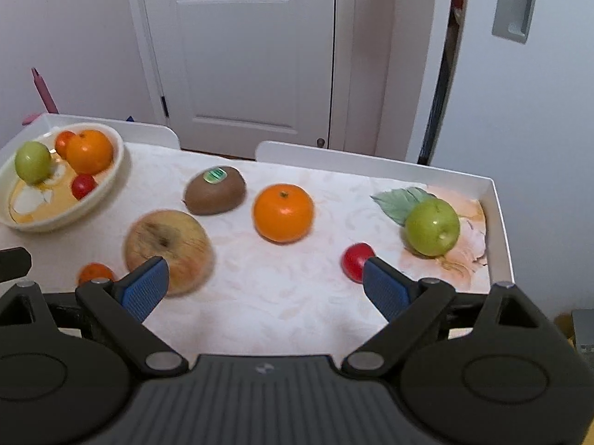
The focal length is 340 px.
Suppose the red apple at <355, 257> and the small red fruit at <83, 184> swapped positions. From the camera's view, which side of the small red fruit at <83, 184> would the red apple sit on, right or left?
A. right
B. left
B
Were the small green fruit at <432, 224> swapped with the kiwi, would the small green fruit at <432, 224> move toward the left side of the frame?
A. no
B. yes
B
In top-left-origin pixel coordinates, is the y of the small red fruit at <83, 184> minus the y of the red apple positive or negative?
A. negative
B. positive
A
Were the wrist camera rolled upside down about its lens axis, would the small red fruit at <83, 184> show up to the right or left of the kiwi?
A. left
B. right
B
If each object's y is its pixel distance from the top edge of the image, which is farther from zero, the kiwi or the red apple?
A. the red apple
B. the kiwi
A
Which is nearer the left edge of the frame, the small orange fruit at <283, 207> or the small green fruit at <432, 224>?
A. the small orange fruit
B. the small green fruit
A
